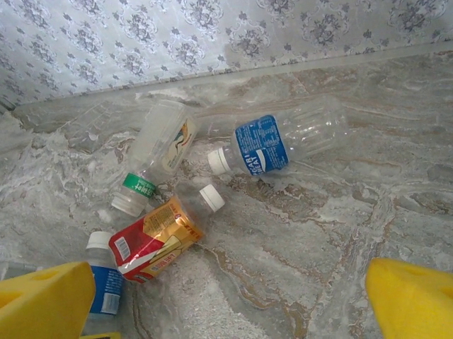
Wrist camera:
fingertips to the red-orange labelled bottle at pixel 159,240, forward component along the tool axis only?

6.3 in

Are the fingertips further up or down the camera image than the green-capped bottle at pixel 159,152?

down

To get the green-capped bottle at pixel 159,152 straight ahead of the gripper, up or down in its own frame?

down

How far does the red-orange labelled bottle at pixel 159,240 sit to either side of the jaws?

left 2.8 in

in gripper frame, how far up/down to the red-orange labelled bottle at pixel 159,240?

down 4.6 in

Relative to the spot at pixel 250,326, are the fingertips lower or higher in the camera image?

higher

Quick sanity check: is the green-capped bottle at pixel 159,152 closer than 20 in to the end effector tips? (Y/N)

Y

